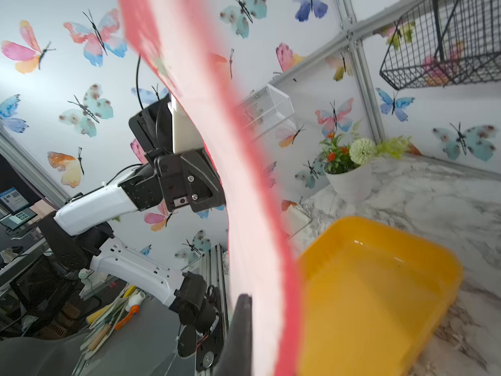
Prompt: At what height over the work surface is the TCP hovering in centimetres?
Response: 36.7cm

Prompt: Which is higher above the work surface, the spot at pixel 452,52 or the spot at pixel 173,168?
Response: the spot at pixel 173,168

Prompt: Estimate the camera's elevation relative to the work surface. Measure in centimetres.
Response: 44.4cm

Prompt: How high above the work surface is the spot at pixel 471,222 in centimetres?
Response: 0.0cm

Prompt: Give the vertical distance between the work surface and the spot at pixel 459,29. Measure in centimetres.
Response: 31.1cm

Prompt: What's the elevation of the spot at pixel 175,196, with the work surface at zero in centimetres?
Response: 38.1cm

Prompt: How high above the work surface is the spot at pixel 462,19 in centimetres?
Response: 32.5cm

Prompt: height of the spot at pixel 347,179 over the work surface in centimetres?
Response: 9.5cm

